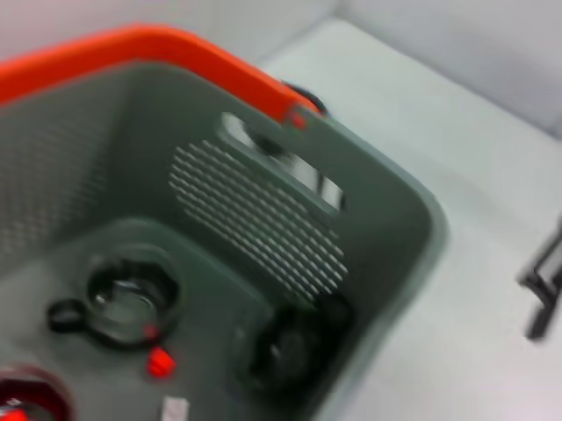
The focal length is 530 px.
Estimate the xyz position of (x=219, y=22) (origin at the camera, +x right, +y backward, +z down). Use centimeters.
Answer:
(-5.7, -55.7, -19.8)

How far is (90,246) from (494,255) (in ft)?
1.382

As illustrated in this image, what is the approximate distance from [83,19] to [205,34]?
17.1 centimetres

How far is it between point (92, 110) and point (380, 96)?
1.525 ft

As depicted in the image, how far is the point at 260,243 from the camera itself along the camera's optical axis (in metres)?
0.440

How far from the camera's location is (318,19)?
790mm

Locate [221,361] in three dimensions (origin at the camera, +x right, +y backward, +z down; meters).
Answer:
(-0.041, -0.422, 0.117)

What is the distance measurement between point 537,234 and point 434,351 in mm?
245

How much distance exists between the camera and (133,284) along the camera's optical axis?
16.86 inches

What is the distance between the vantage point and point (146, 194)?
0.464 metres

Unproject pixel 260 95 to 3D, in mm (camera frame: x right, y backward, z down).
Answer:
(-10, -363, -81)

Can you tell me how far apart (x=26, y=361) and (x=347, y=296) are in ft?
0.764

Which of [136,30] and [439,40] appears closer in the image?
[136,30]

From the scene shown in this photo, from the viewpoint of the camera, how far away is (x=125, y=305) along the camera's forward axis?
16.64 inches

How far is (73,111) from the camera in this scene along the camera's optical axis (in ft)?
1.175

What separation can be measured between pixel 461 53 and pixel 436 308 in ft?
1.438

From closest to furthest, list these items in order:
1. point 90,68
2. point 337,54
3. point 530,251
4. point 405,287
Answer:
1. point 405,287
2. point 90,68
3. point 530,251
4. point 337,54

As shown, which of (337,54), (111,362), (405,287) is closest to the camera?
(405,287)

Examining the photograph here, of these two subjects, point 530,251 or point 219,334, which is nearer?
point 219,334

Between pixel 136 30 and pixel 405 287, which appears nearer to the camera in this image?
pixel 405 287

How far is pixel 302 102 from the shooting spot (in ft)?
1.159

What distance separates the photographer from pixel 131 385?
1.287 feet

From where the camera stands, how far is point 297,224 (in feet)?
1.335
